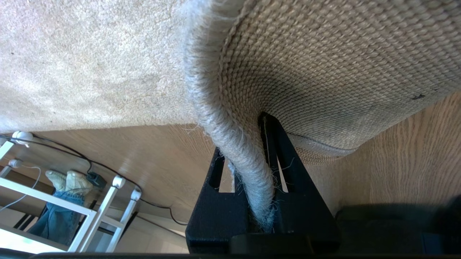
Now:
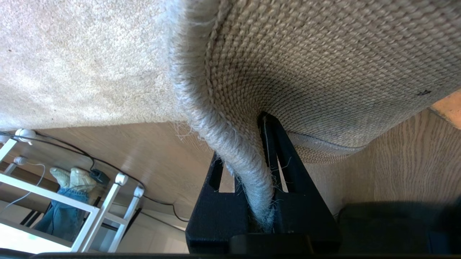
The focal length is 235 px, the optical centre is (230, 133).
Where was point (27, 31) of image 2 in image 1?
[31, 34]
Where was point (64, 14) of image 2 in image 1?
[70, 19]
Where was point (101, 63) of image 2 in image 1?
[103, 67]
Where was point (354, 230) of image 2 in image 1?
[351, 232]
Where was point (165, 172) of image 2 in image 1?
[163, 175]
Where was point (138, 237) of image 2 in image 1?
[133, 241]
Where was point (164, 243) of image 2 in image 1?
[160, 247]
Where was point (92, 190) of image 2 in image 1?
[88, 194]
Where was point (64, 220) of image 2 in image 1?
[59, 223]
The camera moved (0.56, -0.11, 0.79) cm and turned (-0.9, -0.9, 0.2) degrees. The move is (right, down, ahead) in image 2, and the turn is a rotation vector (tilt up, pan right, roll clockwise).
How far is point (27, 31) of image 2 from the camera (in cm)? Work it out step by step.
Match in image 1: (31, 34)
Lens distortion: small
With the camera's turn undone = (31, 34) rotated by (0.9, 0.9, -0.2) degrees = (36, 32)
Disparity in x = 36 − 27 = 9 px, too small to triangulate
Depth ≈ 32.0 cm
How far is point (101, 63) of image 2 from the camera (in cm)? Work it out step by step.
Match in image 1: (103, 67)
Lens distortion: small
With the camera's turn undone = (103, 67) rotated by (0.9, 0.9, -0.2) degrees = (107, 64)
Disparity in x = 107 − 101 = 6 px, too small to triangulate
Depth ≈ 34.1 cm
